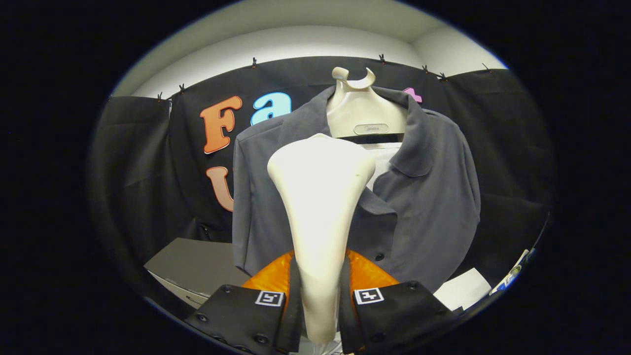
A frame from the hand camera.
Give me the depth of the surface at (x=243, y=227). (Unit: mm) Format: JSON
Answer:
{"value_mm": 195}
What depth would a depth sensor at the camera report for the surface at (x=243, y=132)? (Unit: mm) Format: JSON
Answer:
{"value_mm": 221}
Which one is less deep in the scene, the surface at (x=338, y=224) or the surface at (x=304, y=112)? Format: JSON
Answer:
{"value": "surface at (x=338, y=224)"}
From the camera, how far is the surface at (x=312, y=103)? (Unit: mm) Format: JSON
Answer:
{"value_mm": 203}
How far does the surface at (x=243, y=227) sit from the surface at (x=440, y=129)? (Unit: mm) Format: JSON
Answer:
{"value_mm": 352}
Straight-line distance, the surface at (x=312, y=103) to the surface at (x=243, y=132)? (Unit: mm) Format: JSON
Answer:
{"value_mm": 119}
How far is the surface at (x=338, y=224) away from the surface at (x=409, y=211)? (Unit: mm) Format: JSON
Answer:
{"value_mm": 148}
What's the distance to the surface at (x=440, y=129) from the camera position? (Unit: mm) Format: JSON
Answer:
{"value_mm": 191}
